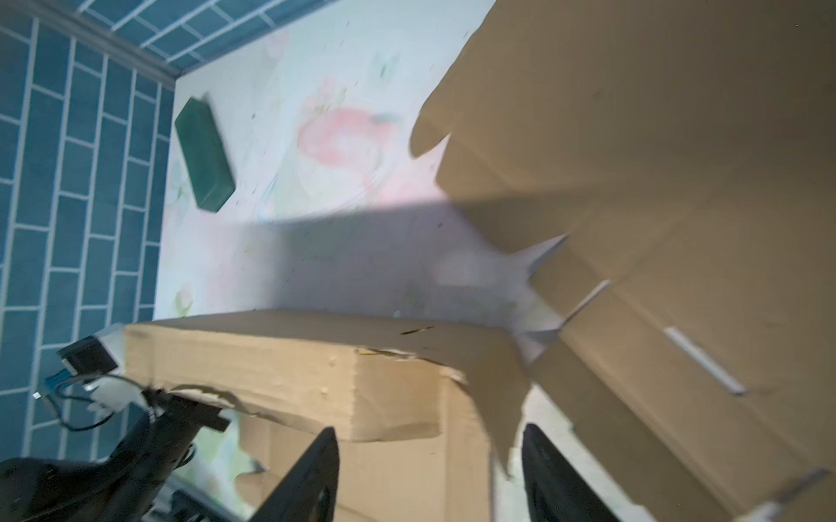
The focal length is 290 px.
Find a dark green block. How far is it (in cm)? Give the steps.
Location: (213, 183)
Endpoints: (188, 100), (219, 208)
Size in pixels = √((219 − 188)² + (208 − 100)²) = 112 px
Real size ≈ 20.2 cm
Depth = focal length × real size ÷ size in pixels = 290 × 20.2 ÷ 112 = 52.3 cm
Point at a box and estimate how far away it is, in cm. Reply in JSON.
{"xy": [640, 127], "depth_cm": 24.4}
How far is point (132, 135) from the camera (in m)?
0.60
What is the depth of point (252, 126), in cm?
48.6
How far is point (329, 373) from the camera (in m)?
0.17
